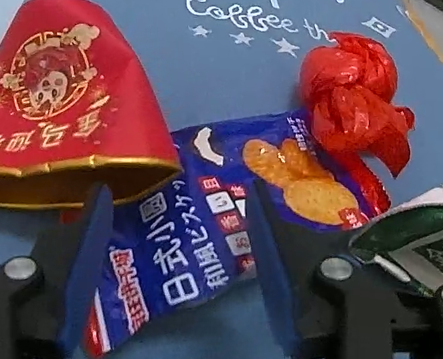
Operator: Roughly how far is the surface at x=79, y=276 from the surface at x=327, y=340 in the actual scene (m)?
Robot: 0.052m.
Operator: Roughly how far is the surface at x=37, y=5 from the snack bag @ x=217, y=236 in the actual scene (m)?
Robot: 0.116m.
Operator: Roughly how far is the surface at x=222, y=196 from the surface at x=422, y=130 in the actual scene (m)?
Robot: 0.164m.
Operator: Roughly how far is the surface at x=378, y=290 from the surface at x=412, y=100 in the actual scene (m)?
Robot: 0.220m.
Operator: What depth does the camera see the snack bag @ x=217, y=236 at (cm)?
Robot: 13.6cm.
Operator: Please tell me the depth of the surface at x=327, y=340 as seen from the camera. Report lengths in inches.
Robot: 2.8in.
